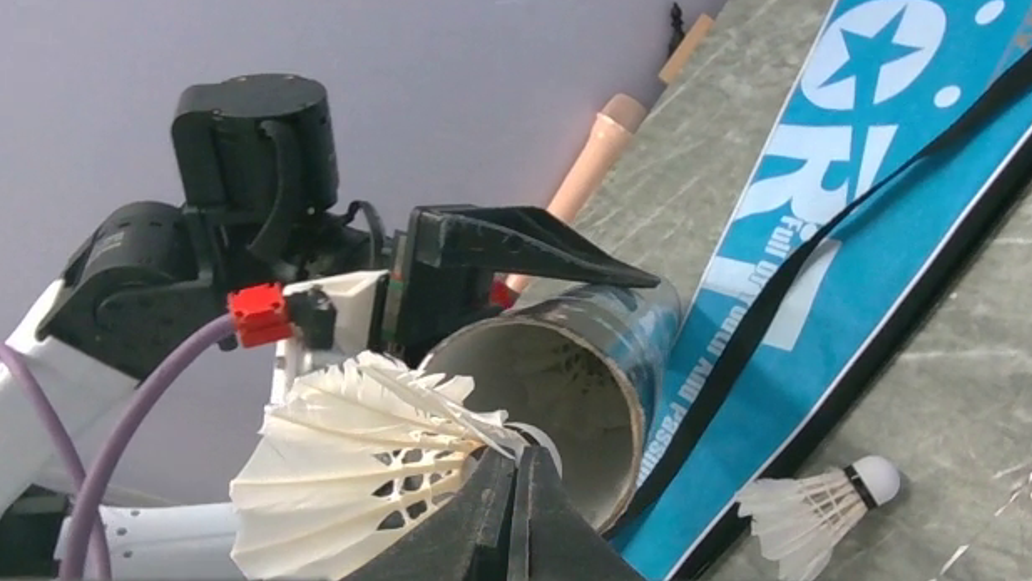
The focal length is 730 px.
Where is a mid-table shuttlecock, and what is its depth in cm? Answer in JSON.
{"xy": [803, 511], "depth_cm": 39.9}
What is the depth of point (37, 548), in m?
0.455
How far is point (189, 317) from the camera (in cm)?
34.9
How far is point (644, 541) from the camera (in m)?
0.509
